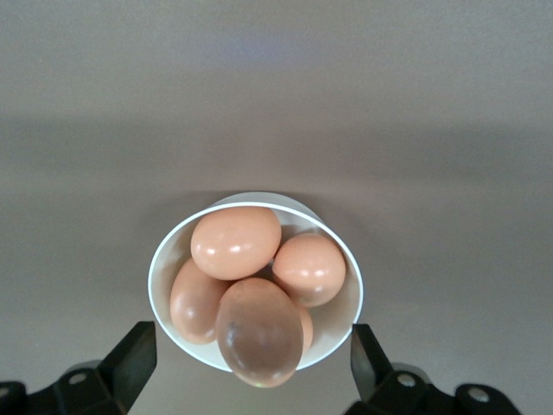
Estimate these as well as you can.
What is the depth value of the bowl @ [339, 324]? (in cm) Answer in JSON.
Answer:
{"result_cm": 19.7}
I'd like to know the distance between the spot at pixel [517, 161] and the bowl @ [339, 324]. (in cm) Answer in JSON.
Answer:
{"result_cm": 14.4}
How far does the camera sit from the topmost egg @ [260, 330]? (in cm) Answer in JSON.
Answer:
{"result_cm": 15.6}
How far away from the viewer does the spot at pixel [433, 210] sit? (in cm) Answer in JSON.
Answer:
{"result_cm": 21.1}
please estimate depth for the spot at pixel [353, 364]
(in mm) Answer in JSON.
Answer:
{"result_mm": 142}
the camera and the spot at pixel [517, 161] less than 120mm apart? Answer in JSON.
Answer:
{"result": false}
